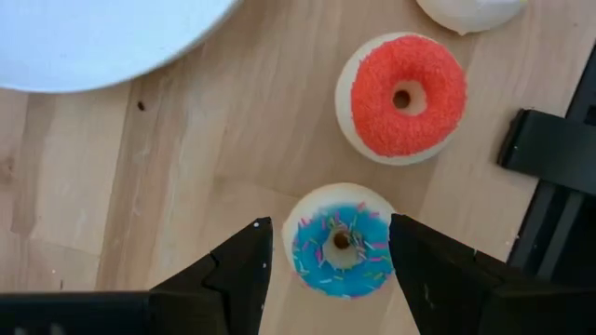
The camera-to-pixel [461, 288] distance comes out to sixty-five millimetres.
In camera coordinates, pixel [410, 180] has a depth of one hundred thirty-eight millimetres.
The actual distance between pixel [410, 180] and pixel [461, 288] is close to seventy-eight millimetres.
